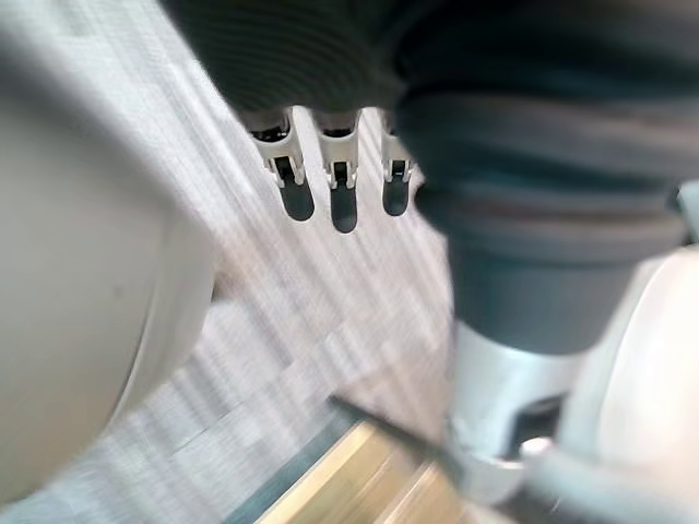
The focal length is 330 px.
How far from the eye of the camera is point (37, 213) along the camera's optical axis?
128mm

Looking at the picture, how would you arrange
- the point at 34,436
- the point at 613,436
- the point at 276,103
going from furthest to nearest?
the point at 613,436, the point at 34,436, the point at 276,103

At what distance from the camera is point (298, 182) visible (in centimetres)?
14.3

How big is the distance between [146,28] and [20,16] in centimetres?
15.7

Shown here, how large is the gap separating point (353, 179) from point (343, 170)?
0.011 metres

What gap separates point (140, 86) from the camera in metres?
0.504

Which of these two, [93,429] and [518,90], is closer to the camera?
[518,90]

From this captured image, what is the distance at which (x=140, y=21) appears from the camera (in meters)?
0.510

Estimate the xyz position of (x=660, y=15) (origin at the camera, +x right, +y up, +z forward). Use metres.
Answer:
(0.034, 0.029, 0.036)

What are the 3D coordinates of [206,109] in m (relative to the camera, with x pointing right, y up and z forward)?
(-0.258, 0.273, 0.559)

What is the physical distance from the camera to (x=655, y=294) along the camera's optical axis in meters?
0.644

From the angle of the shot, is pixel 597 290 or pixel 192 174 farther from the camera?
pixel 192 174

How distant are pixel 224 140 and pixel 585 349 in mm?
628

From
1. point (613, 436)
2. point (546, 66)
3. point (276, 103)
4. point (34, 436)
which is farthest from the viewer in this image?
point (613, 436)

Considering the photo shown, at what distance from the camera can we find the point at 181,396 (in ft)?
1.646

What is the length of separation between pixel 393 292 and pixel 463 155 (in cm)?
71.5

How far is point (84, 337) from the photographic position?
0.457 feet

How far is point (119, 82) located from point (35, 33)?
4.24 inches

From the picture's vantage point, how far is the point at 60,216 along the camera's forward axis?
0.442ft

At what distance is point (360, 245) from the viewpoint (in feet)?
2.361

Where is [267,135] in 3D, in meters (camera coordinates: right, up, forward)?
(-0.029, 0.042, 0.102)

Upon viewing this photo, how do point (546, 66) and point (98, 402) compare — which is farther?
point (98, 402)

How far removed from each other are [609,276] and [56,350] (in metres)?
0.179
